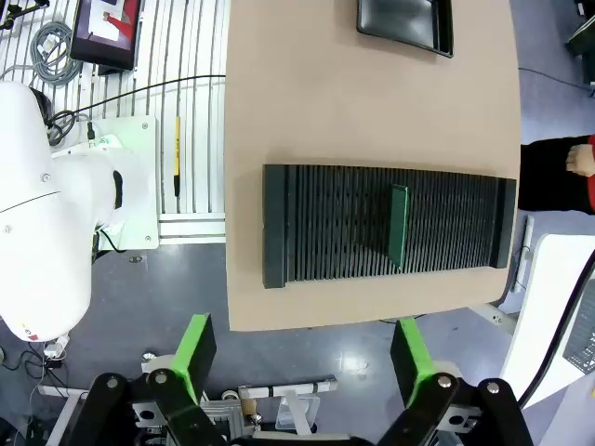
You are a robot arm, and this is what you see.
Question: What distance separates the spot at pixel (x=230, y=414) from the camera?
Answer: Roughly 140.3 cm

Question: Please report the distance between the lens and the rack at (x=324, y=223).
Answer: Roughly 49.7 cm

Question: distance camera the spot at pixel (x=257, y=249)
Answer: Roughly 50.5 cm

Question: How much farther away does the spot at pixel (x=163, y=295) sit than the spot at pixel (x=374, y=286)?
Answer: Roughly 81.2 cm

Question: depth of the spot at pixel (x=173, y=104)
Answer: Roughly 55.2 cm

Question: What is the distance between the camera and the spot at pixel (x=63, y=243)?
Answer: Roughly 23.1 cm

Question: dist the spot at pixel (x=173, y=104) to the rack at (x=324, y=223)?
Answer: Roughly 35.3 cm

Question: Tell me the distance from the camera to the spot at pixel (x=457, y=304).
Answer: Roughly 62.2 cm

